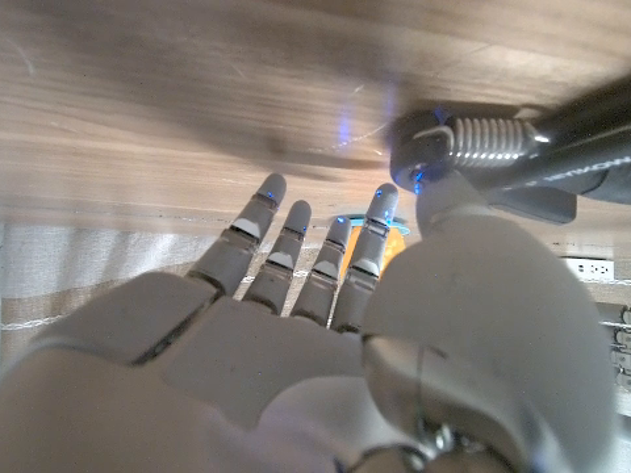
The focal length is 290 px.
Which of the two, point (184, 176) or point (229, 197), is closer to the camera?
point (184, 176)

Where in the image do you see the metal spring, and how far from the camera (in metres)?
[481, 134], 0.099 metres

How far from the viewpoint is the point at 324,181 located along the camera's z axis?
208 mm

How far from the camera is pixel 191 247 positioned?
0.66m

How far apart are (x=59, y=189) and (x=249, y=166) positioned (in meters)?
0.22

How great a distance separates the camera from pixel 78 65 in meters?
0.10

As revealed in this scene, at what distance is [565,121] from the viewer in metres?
0.10

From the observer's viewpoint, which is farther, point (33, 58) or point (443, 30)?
point (33, 58)

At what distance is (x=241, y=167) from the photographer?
0.19 metres

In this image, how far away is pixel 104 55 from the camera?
9.7cm

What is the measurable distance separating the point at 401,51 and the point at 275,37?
35 mm

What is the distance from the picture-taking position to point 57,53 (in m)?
0.10

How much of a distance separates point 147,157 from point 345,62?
144 millimetres

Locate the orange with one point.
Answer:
(393, 247)

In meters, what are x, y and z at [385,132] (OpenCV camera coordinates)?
(0.031, -0.042, 0.130)

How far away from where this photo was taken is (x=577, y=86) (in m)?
0.09

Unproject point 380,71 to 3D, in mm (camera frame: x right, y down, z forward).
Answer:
(21, -48, 93)

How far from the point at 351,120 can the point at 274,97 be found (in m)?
0.03

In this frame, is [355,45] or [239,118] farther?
[239,118]
